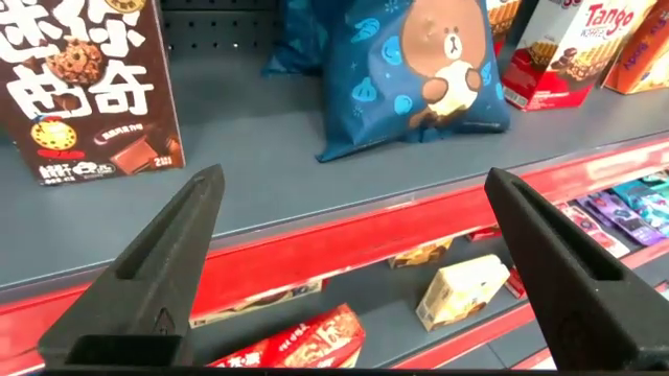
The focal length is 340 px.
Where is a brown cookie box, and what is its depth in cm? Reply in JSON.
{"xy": [89, 115], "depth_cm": 21.2}
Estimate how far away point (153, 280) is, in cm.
7.4
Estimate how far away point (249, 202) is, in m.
0.247
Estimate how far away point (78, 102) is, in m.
0.205
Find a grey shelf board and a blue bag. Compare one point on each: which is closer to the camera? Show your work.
Grey shelf board: pixel (249, 115), depth ≈ 33.9 cm
Blue bag: pixel (414, 92), depth ≈ 28.6 cm
Depths: 28.6 < 33.9
Answer: blue bag
